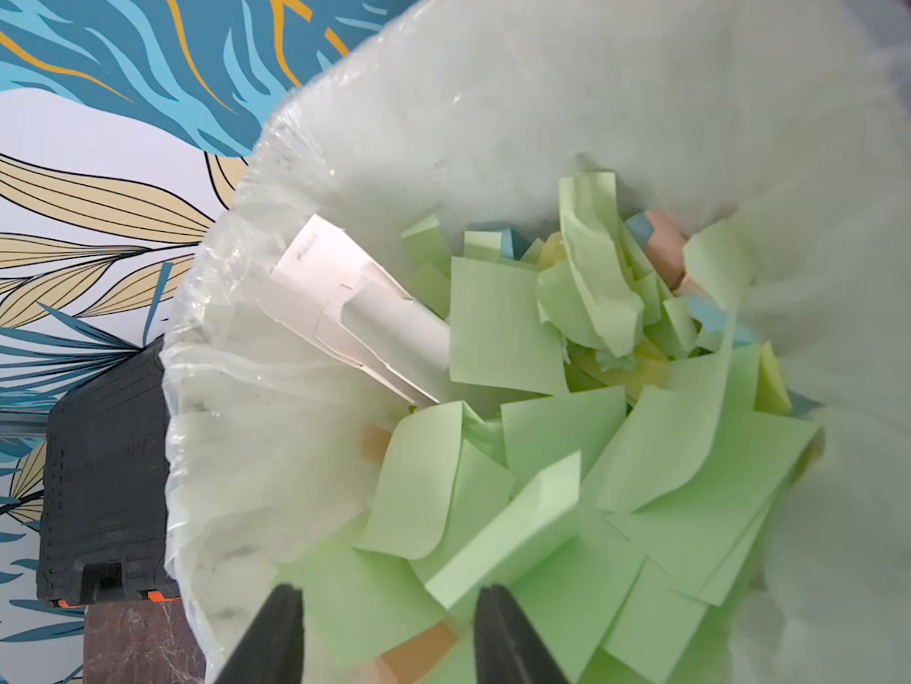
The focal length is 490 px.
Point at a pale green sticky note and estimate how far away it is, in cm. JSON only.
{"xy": [507, 349], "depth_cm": 21.3}
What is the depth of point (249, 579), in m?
0.18
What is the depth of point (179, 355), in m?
0.19
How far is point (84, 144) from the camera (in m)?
0.36
